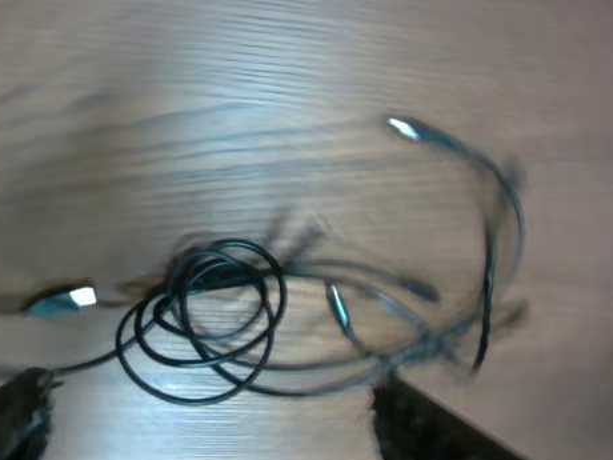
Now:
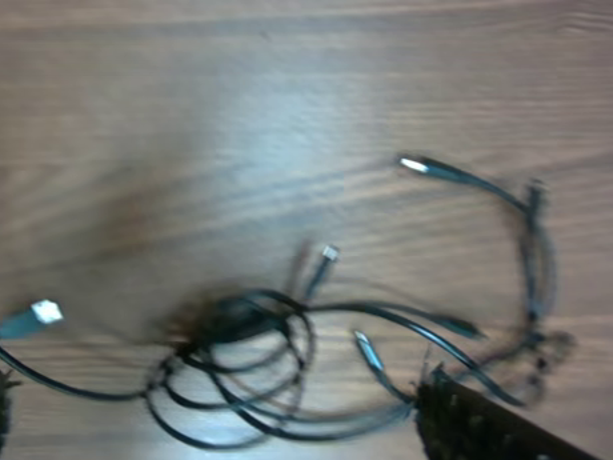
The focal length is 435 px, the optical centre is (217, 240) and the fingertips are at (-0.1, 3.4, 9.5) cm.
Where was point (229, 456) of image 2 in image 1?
[194, 405]
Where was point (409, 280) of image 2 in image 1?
[381, 240]
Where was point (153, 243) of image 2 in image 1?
[132, 179]
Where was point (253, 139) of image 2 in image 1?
[246, 78]
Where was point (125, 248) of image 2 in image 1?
[103, 183]
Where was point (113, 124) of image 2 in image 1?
[91, 45]
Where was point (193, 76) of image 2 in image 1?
out of view
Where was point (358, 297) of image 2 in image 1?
[332, 256]
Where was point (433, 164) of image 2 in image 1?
[421, 126]
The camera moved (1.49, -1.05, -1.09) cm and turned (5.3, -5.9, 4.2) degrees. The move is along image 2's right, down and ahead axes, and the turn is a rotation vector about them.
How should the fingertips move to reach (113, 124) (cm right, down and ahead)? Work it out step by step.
In image 1: (91, 45)
Lens distortion: small
Without the rotation = (91, 45) rotated by (-5.3, 5.9, -4.2) degrees = (130, 103)
Disparity in y = 103 - 124 = -21 px
Pixels from centre = 103 - 240 = -137 px
Depth = (focal length * move down - pixels from centre * move ahead) / disparity = (435 * (-1.05) - (-137) * (-1.09)) / (-21) = (-456.75 - 149.33) / (-21) = -606.08 / (-21) = 28.9 cm
Right of the camera = (x - centre x) * depth / focal length = (113 - 217) * 28.9 / 435 = -6.9 cm
Down from the camera = (y - centre y) * depth / focal length = (124 - 240) * 28.9 / 435 = -7.7 cm
From the fingertips = (right, down, depth) - fingertips = (-6.9, -7.7, 28.9) - (-0.1, 3.4, 9.5) = (-6.8, -11.1, 19.4) cm
Between the fingers? no
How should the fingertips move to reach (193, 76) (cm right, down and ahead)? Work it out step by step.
In image 1: out of view, so can't triangulate
Estimated depth: about 28.7 cm
Right of the camera = (x - centre x) * depth / focal length = (193 - 217) * 28.7 / 435 = -1.6 cm
Down from the camera = (y - centre y) * depth / focal length = (76 - 240) * 28.7 / 435 = -10.8 cm
From the fingertips = (right, down, depth) - fingertips = (-1.6, -10.8, 28.7) - (-0.1, 3.4, 9.5) = (-1.5, -14.2, 19.2) cm
Between the fingers? no
